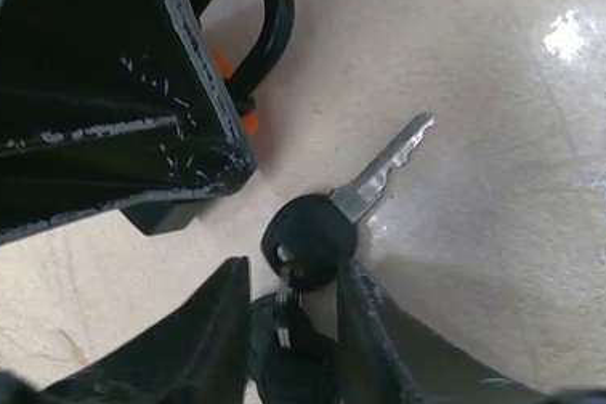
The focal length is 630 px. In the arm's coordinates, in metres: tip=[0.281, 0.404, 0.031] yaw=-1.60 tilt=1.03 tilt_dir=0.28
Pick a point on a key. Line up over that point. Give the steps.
Key: pixel (313, 234)
Where the gripper would land: (307, 270)
Error right in the image ~ 0.002 m
Error up in the image ~ 0.009 m
Image right, in the arm's axes = (cos(yaw), sin(yaw)) = (cos(-1.60), sin(-1.60)) = (-0.029, -1.000)
Image up, in the arm's axes = (-sin(yaw), cos(yaw)) = (1.000, -0.029)
Move = error right * image right + error up * image up = 0.002 * (-0.029, -1.000) + 0.009 * (1.000, -0.029) = (0.009, -0.002) m
New position = tip + move = (0.281, 0.404) + (0.009, -0.002) = (0.290, 0.402) m
Length of the move = sqrt(0.009**2 + (-0.002)**2) = 0.009 m
Lined up before the move (within 0.02 m)? 0.009 < 0.02, so yes
